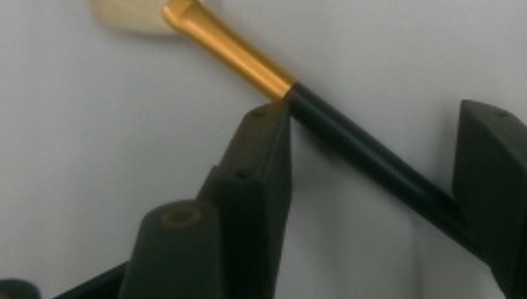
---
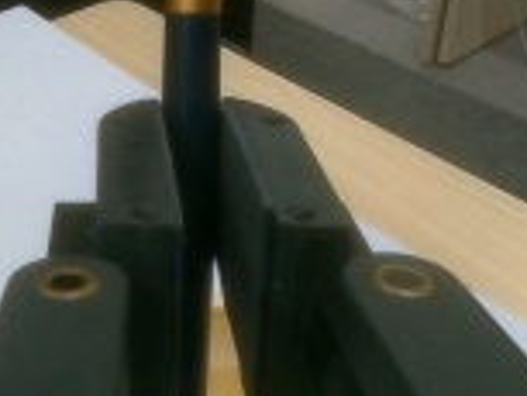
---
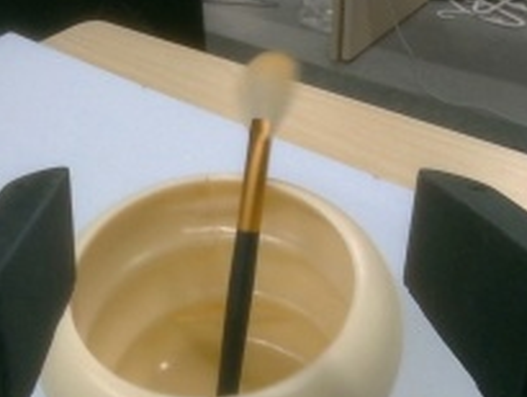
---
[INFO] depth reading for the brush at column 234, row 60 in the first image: 10.6 centimeters.
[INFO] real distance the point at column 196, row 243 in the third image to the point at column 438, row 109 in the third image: 154.4 centimeters.
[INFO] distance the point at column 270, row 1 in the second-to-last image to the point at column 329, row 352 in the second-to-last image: 210.7 centimeters.
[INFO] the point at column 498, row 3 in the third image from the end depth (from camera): 10.1 centimeters.
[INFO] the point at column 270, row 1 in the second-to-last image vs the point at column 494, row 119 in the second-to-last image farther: The point at column 270, row 1 in the second-to-last image.
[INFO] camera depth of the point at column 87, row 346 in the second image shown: 6.2 centimeters.
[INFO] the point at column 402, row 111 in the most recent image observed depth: 163.1 centimeters.
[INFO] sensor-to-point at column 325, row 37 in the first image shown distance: 10.7 centimeters.
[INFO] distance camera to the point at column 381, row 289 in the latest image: 15.4 centimeters.
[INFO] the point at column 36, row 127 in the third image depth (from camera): 39.0 centimeters.
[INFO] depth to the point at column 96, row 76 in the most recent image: 44.5 centimeters.
